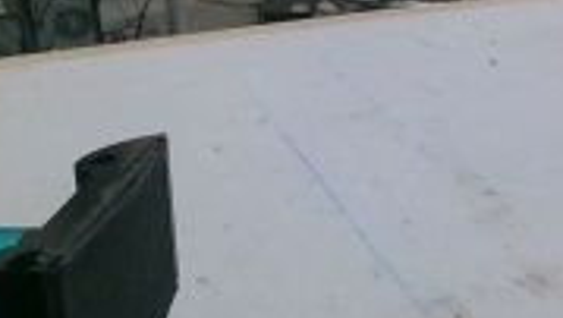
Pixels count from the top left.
Prompt: What's the z-distance of the spot at pixel column 341, row 165 from the camera?
[A] 306.1 cm
[B] 64.6 cm
[C] 29.7 cm
[D] 140.7 cm
Response: [C] 29.7 cm

Prompt: Depth order question: does the spot at pixel column 517, row 48 come after the spot at pixel column 193, row 29 going away from the camera?
[A] Yes
[B] No
Response: [B] No

Prompt: farther from camera: the spot at pixel column 14, row 284 or the spot at pixel column 507, row 20?
[A] the spot at pixel column 507, row 20
[B] the spot at pixel column 14, row 284
Response: [A] the spot at pixel column 507, row 20

Prompt: Which is nearer in depth, the spot at pixel column 246, row 48 or the spot at pixel column 385, row 165?
[A] the spot at pixel column 385, row 165
[B] the spot at pixel column 246, row 48
Response: [A] the spot at pixel column 385, row 165

Prompt: If you stretched a string from the spot at pixel column 385, row 165 straight to the spot at pixel column 517, row 48, how long would it be?
[A] 16.8 cm
[B] 11.0 cm
Response: [A] 16.8 cm

Prompt: Please compute the straight-line distance between the spot at pixel column 507, row 20 and the spot at pixel column 341, row 165.
[A] 40.8 cm
[B] 22.6 cm
Response: [B] 22.6 cm

Prompt: How long would a straight line from the spot at pixel column 246, row 48 to the spot at pixel column 14, row 284 be?
[A] 36.1 cm
[B] 23.7 cm
Response: [A] 36.1 cm

